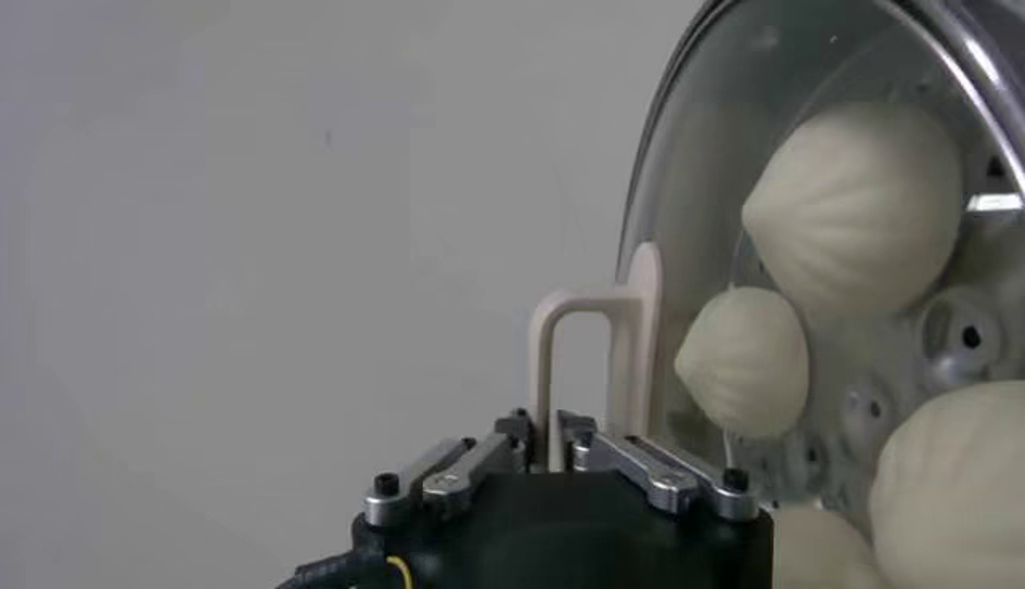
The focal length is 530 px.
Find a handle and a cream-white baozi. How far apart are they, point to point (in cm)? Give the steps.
Handle: pixel (628, 301), depth ≈ 22.8 cm
Cream-white baozi: pixel (742, 359), depth ≈ 24.8 cm
Difference in the image plane ≈ 6.4 cm
Depth difference = 24.8 − 22.8 = 2.0 cm
Total distance = √(difference in the image plane² + depth difference²) = √(6.4² + 2.0²) = 6.7 cm
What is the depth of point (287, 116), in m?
0.49
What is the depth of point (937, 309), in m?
0.17
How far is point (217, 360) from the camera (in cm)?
51.7
